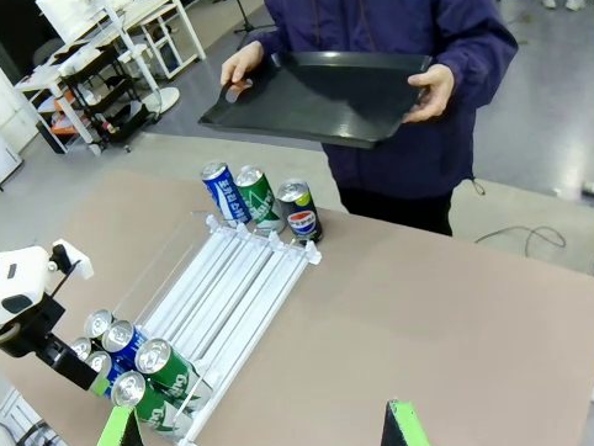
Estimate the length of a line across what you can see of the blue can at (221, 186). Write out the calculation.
Actual span ≈ 12.4 cm
Endpoints: (210, 163), (239, 222)
Span in pixels = √((239 - 210)² + (222 - 163)²) = 66 px
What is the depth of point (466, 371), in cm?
54.8
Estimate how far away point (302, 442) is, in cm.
56.8
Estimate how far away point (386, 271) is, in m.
0.682
